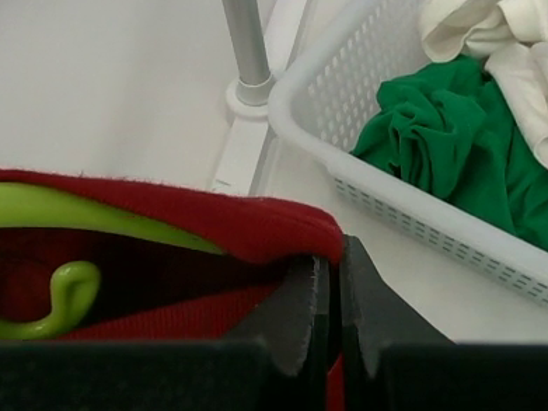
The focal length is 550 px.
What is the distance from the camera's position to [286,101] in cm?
33.7

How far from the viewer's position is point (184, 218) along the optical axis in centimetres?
12.2

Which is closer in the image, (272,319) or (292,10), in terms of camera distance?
(272,319)

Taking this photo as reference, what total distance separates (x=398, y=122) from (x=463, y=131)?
0.04m

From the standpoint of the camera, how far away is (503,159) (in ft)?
1.05

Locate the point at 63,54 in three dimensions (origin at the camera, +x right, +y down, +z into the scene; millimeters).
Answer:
(-193, -140, 525)

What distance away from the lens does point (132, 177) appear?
0.46 meters

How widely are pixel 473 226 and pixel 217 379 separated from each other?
27.0 centimetres

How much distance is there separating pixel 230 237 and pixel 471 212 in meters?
0.24

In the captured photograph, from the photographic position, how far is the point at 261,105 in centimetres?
44.0

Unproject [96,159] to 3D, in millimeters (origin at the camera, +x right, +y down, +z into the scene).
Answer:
(-141, -38, 457)

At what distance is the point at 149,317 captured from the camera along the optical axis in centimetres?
14.0

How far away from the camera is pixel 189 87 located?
491 millimetres

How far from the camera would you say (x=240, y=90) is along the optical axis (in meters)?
0.44

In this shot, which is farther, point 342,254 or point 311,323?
point 342,254

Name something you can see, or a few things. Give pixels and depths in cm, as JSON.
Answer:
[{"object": "red t-shirt", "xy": [224, 219], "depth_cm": 12.5}, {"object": "small moulded hook", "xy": [67, 286], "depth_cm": 14.1}]

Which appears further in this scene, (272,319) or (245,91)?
(245,91)

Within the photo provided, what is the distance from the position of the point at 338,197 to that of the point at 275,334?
337 millimetres
